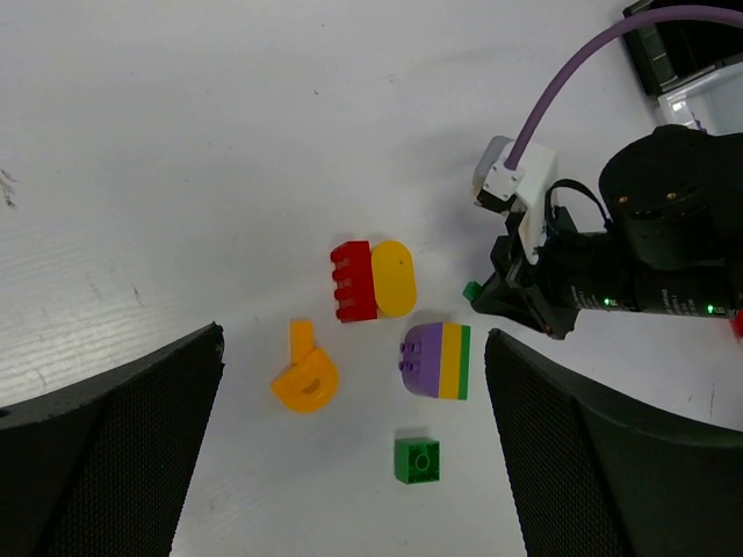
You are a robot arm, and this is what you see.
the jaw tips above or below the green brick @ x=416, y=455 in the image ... above
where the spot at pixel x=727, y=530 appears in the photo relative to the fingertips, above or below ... below
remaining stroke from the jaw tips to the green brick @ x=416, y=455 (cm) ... 4.6
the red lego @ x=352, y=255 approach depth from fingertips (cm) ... 16.4
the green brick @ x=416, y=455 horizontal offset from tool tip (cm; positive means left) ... -4.3
